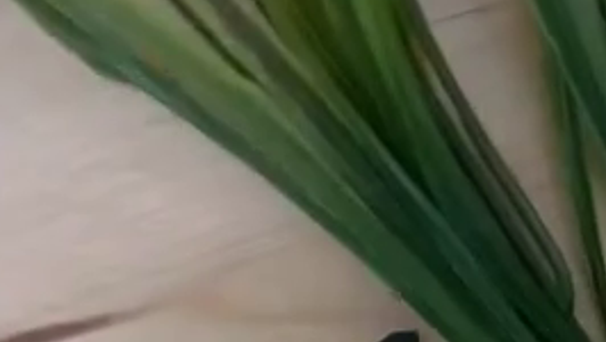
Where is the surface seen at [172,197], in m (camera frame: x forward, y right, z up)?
(0.107, -0.017, -0.004)

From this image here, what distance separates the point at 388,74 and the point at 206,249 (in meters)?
0.035

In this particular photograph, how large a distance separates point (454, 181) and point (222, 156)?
32 millimetres

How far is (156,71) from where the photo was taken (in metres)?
0.106

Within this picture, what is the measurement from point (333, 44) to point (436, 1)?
15 mm

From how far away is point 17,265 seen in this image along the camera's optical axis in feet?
0.363

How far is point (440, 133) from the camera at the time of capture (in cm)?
9.8

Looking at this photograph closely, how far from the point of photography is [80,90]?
4.30 inches

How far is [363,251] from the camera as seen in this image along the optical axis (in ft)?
0.329

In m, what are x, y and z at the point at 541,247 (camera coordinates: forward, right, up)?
(0.096, 0.032, -0.010)

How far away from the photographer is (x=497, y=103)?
0.099 m

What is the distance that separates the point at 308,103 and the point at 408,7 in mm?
19

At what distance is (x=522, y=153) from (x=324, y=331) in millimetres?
37

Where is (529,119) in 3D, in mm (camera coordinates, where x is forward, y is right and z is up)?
(98, 31, 7)

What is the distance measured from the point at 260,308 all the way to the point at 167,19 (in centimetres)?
4.1

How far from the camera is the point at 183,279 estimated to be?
0.107 m

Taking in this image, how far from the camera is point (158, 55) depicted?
0.106 m

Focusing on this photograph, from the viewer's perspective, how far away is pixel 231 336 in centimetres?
10.6
